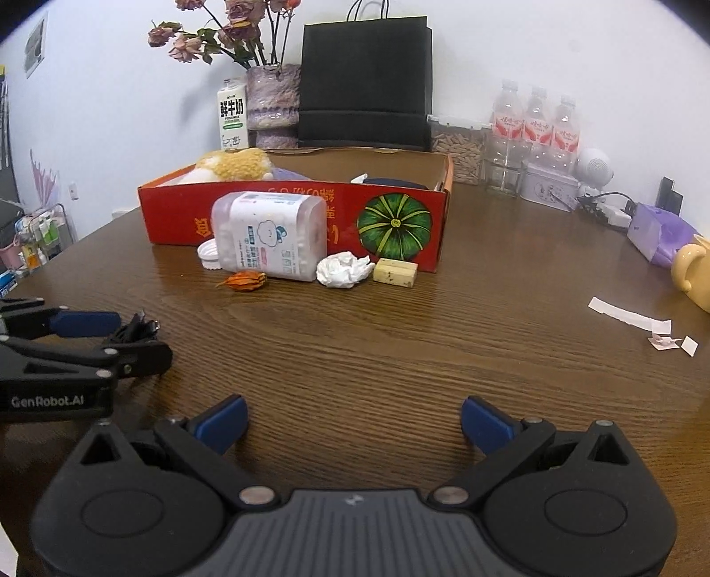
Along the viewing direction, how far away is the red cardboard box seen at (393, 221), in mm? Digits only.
251
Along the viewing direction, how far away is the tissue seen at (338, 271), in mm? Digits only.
243
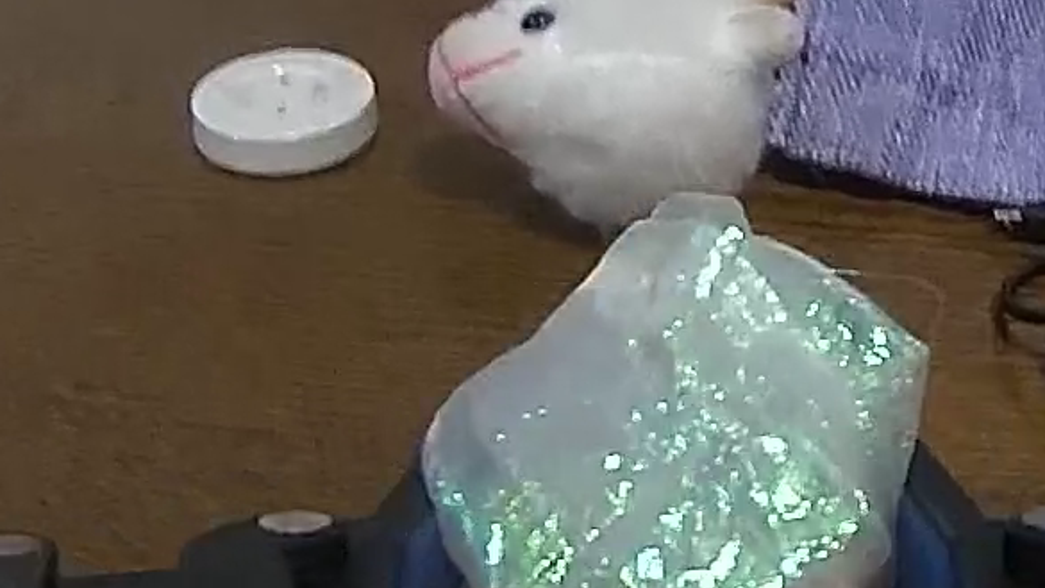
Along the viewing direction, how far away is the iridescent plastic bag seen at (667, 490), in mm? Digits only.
124
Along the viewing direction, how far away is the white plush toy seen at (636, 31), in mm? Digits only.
243
